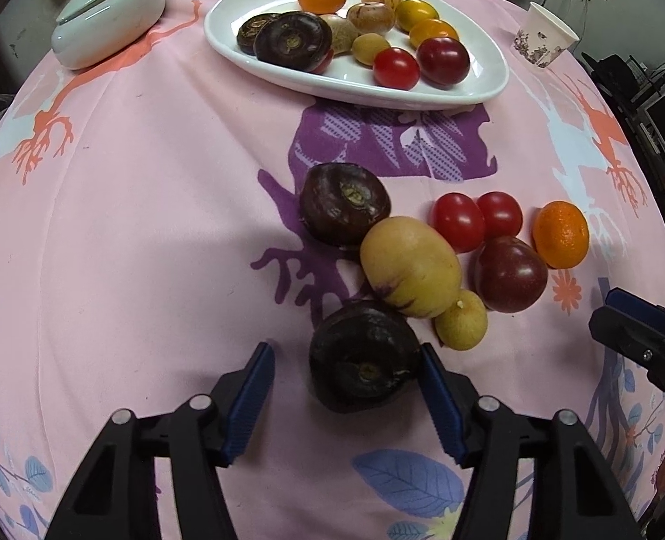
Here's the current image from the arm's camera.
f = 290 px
The surface at (165, 260) sits 4.9 inches from the camera.
The surface at (103, 326) sits 4.4 inches from the camera.
The surface at (282, 44) sits 4.7 inches from the camera.
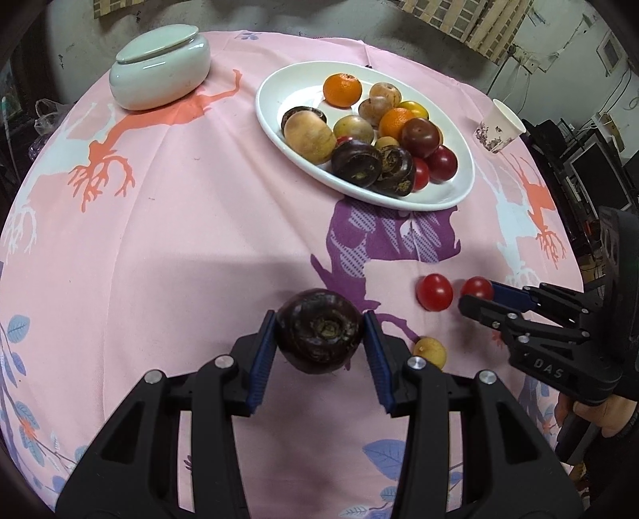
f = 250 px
The surface at (377, 300) sits 7.1 inches from the camera.
The surface at (195, 132) sits 7.9 inches from the camera.
The surface at (475, 145) sits 12.2 inches from the camera.
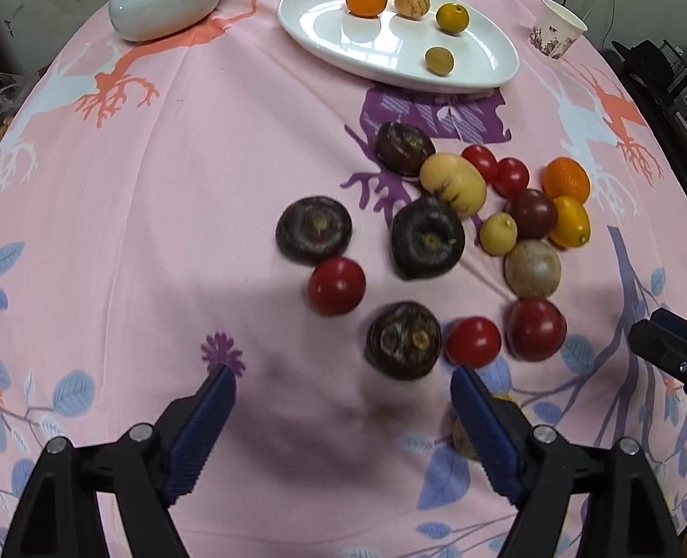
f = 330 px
The surface at (225, 320) sits 6.8 inches from the camera.
The surface at (247, 296) sits 7.1 inches from the camera.
The surface at (507, 209) sits 8.1 inches from the camera.
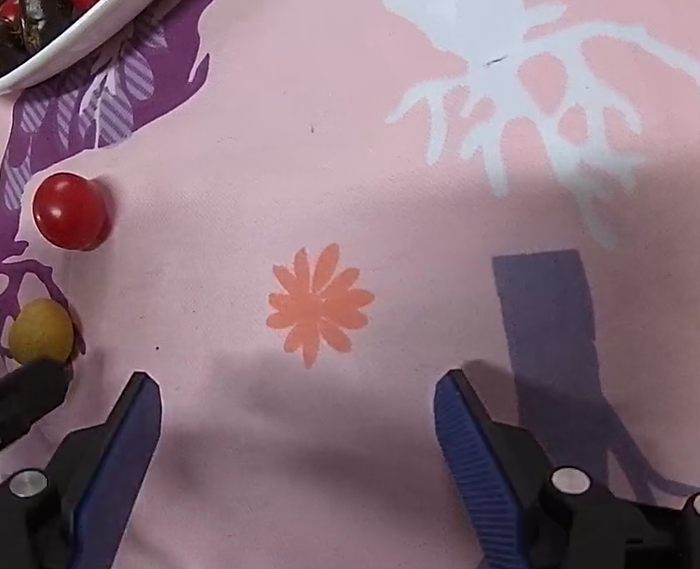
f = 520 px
The surface at (387, 282) sits 5.6 inches from the camera.
The surface at (390, 72) sits 6.0 inches from the camera.
The surface at (274, 542) sits 5.5 inches from the camera.
